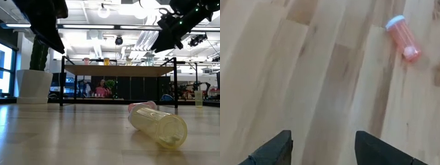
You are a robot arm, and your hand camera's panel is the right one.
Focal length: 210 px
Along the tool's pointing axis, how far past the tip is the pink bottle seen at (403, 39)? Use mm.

Roughly 212 millimetres ahead of the tips.

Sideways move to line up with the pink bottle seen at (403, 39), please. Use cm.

Best guess: 12.2 centimetres to the right.

